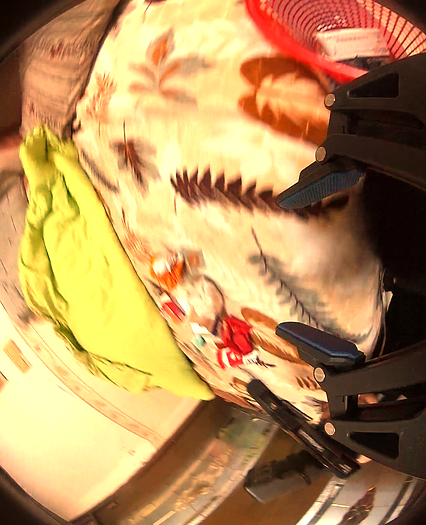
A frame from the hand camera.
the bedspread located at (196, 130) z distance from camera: 198 millimeters.
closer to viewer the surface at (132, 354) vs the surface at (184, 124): The surface at (184, 124).
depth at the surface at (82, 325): 627 millimeters.
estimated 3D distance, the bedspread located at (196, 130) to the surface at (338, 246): 210 millimeters.
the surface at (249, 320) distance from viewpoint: 362 millimeters.
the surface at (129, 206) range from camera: 391 millimeters.
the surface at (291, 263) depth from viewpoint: 238 millimeters.
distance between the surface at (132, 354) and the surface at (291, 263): 682 millimeters.
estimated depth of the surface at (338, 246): 199 millimeters.
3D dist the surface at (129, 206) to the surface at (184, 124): 253 millimeters.
